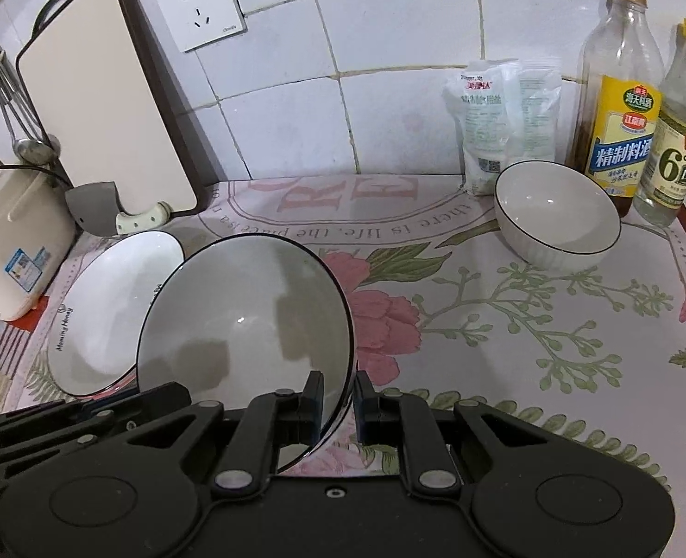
[request] i need the depth for the worktop at (525, 352)
Use meters. Answer in JSON.
[reply] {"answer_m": 0.240}
[request] Based on this photo, what's the distance between the white packet at (501, 119) and the small bowl at (557, 212) (meters)? Answer in JSON.
[reply] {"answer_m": 0.105}
[request] Is the small bowl at (557, 212) more distant from the camera than 0.42 m? Answer in JSON.
[reply] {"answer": false}
[request] The white packet at (501, 119) is less than 0.44 m from camera, true? Answer in JSON.
[reply] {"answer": true}
[request] Out of the spot at pixel (556, 446) and the cutting board at (98, 119), which is closer in? Answer in JSON.
[reply] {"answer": "spot at pixel (556, 446)"}
[request] Tell me which of the spot at pixel (313, 196) and the spot at pixel (622, 318) sits nearer to the lens. Answer in JSON.
[reply] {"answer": "spot at pixel (622, 318)"}
[request] please estimate depth for the spot at pixel (315, 144)
Use meters. Answer in JSON.
[reply] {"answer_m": 0.408}
